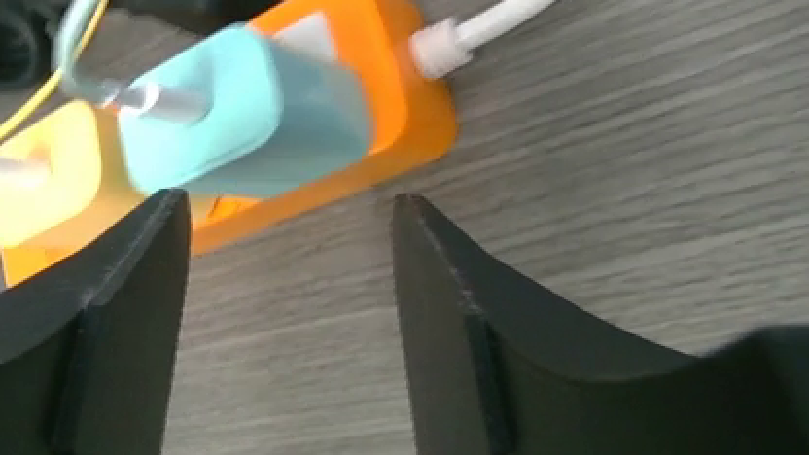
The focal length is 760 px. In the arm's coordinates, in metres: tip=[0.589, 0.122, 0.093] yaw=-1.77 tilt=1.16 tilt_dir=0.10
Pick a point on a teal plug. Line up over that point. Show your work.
Teal plug: pixel (242, 115)
Going straight down, the gripper lands at: (434, 232)
Gap right in the image ≈ -0.008 m
Gap up in the image ≈ 0.020 m
Image right, in the arm's axes = (cos(yaw), sin(yaw)) = (cos(-1.77), sin(-1.77)) = (-0.198, -0.980)
Image up, in the arm's axes = (-sin(yaw), cos(yaw)) = (0.980, -0.198)
Move = gap right · image right + gap up · image up = -0.008 · (-0.198, -0.980) + 0.020 · (0.980, -0.198) = (0.021, 0.004) m
New position = tip + move = (0.589, 0.122) + (0.021, 0.004) = (0.610, 0.126) m
Distance to move = √(0.021² + 0.004²) = 0.021 m
Lined up already (within 0.02 m)? 0.021 ≥ 0.02, so no
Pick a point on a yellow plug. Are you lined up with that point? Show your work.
Yellow plug: pixel (55, 177)
Going straight down, the gripper lands at: (434, 232)
Gap right in the image ≈ -0.062 m
Gap up in the image ≈ 0.011 m
Image right, in the arm's axes = (cos(yaw), sin(yaw)) = (cos(-1.77), sin(-1.77)) = (-0.198, -0.980)
Image up, in the arm's axes = (-sin(yaw), cos(yaw)) = (0.980, -0.198)
Move = gap right · image right + gap up · image up = -0.062 · (-0.198, -0.980) + 0.011 · (0.980, -0.198) = (0.023, 0.059) m
New position = tip + move = (0.589, 0.122) + (0.023, 0.059) = (0.612, 0.181) m
Distance to move = √(0.023² + 0.059²) = 0.063 m
Lined up (within 0.02 m)? 0.063 ≥ 0.02, so no
